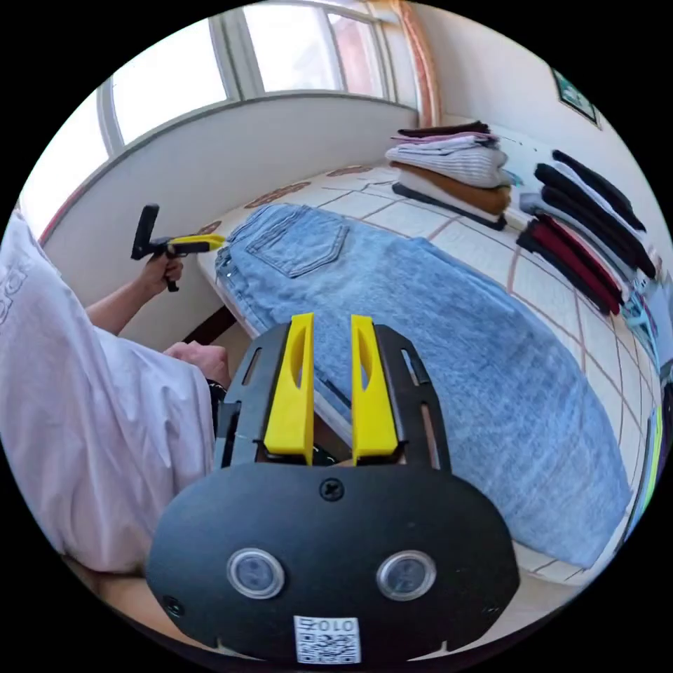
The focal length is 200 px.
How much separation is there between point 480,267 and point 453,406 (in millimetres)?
323

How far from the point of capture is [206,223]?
0.73 metres

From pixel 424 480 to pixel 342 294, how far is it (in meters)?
0.27

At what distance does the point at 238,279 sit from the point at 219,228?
0.55m

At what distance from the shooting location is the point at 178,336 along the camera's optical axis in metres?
1.07

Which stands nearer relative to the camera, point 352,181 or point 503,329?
point 503,329

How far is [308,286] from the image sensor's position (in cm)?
31.3

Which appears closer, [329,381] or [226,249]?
[329,381]

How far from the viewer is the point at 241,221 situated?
63.3 cm

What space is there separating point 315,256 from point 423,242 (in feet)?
0.67

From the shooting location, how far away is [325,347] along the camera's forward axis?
0.853 ft

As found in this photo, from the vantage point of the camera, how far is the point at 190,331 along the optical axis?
3.700ft

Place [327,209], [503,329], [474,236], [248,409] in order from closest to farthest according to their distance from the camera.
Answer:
[248,409] < [503,329] < [474,236] < [327,209]

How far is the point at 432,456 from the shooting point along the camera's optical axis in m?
0.06

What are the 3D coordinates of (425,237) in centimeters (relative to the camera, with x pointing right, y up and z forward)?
(21.8, 26.2, 40.8)

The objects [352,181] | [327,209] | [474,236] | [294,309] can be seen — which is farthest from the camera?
[352,181]

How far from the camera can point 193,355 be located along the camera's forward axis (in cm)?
49.9

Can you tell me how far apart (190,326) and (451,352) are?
1.45 metres

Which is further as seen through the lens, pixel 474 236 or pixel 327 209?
pixel 327 209

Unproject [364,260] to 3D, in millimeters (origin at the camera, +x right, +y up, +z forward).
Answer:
(47, 141, 309)

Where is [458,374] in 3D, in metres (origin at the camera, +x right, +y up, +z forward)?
(0.145, -0.035, 0.205)

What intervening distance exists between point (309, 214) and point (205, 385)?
40.6 cm

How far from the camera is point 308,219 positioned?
379 mm
